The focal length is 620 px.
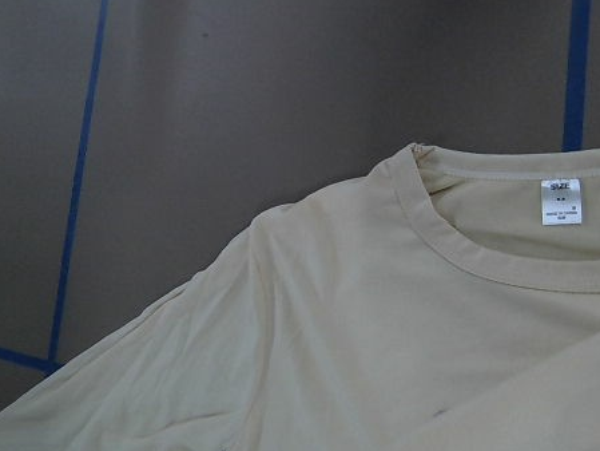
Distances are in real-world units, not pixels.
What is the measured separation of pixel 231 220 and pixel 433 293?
161mm

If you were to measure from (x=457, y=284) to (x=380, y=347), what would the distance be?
2.47 inches

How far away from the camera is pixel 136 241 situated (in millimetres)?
502

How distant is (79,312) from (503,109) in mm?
372

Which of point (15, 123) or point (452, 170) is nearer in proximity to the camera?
point (452, 170)

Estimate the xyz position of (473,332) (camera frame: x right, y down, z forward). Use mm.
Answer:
(102, 62, 364)

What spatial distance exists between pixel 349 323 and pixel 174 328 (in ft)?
0.476

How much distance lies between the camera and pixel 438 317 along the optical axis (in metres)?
0.375

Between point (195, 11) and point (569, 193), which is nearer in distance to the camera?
point (569, 193)

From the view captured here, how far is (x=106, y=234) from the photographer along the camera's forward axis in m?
0.519

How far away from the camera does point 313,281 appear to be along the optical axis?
16.53 inches

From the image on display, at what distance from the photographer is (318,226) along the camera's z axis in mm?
422

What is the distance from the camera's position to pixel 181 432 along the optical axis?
1.496 feet

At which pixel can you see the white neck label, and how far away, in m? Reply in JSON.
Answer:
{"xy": [561, 200], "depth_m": 0.350}

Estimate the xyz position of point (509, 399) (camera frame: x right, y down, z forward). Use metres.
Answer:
(0.113, 0.094, 0.338)

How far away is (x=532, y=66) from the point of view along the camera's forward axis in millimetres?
366

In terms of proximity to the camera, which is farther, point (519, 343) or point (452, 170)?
point (452, 170)

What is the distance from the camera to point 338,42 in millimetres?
432
